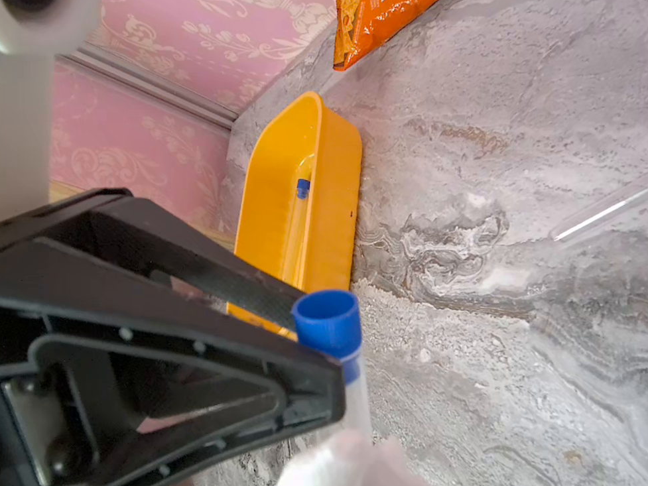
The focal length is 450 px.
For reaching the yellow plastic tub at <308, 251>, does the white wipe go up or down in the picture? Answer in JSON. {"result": "up"}
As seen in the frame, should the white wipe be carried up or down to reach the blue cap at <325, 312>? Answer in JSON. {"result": "up"}
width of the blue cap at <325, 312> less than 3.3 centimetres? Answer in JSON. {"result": true}
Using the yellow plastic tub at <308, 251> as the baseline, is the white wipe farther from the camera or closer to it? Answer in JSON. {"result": "closer"}
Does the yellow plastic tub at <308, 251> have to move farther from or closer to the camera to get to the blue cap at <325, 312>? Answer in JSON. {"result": "closer"}
